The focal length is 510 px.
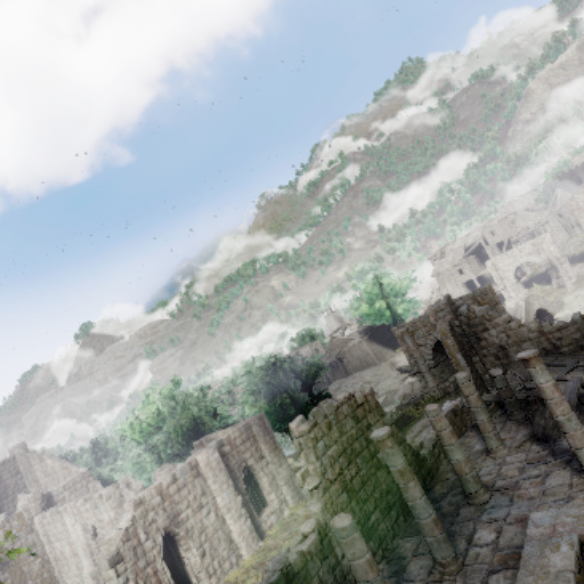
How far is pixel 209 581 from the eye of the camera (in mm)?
24441

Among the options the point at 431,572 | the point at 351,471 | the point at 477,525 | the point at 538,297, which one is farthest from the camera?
the point at 538,297

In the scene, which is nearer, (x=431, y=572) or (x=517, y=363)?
(x=431, y=572)

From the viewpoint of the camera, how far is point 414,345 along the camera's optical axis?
4069cm

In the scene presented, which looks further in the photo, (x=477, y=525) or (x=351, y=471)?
(x=351, y=471)

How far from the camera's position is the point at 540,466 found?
17697 mm

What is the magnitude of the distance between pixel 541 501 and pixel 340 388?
63395mm

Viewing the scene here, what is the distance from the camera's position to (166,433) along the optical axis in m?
37.9

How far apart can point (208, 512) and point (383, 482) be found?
482 inches

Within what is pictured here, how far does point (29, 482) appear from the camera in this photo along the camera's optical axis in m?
46.6

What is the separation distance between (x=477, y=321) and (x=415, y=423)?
10.4 meters

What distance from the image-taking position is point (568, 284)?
2391 inches

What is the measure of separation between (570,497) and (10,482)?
47659 millimetres

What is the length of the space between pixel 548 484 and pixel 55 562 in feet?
119

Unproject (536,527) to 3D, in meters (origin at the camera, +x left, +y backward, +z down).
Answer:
(-6.11, -13.55, 6.01)

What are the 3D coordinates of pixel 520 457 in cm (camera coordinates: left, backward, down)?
(-806, -1911, 597)

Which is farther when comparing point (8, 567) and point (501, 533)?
point (8, 567)

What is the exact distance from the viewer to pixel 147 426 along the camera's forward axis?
50.1 metres

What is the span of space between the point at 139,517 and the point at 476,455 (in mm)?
15059

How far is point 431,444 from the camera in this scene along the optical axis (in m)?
21.8

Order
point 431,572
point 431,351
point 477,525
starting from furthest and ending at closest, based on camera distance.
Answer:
point 431,351, point 477,525, point 431,572

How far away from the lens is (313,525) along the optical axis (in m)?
14.5

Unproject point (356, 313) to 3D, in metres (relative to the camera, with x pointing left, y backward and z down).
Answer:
(-9.58, -80.60, 3.60)
